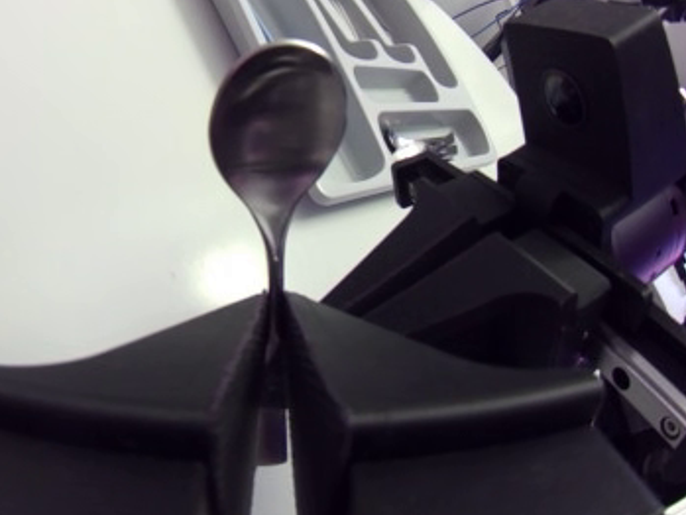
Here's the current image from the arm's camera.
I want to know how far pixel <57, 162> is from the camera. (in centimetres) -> 24 cm.
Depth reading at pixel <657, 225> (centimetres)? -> 12 cm.
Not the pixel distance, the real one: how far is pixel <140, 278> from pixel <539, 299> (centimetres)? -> 23 cm.
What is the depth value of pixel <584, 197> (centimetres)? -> 11 cm.
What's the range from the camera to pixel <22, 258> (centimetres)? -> 21 cm.
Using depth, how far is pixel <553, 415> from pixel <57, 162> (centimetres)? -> 29 cm.
